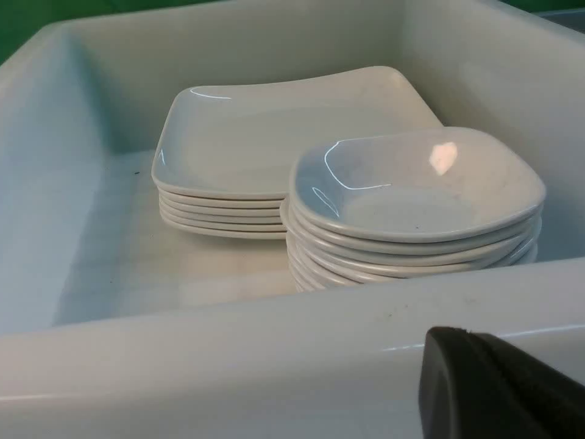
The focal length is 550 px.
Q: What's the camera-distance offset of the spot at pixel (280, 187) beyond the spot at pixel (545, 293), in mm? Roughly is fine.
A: 247
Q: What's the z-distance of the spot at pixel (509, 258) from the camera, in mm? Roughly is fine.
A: 264
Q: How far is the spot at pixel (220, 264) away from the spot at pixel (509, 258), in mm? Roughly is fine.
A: 214
